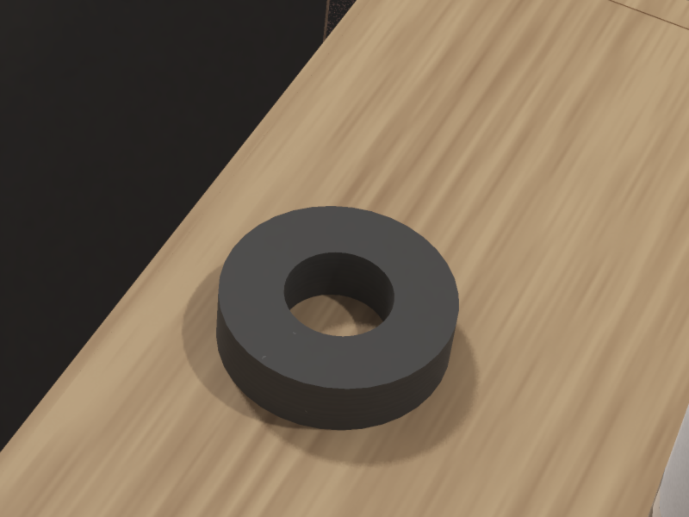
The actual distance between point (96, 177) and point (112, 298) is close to 15 cm.
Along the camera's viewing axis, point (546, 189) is 60 cm out.
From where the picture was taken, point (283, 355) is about 52 cm away.
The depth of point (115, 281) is 135 cm.
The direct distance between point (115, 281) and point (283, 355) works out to 84 cm.
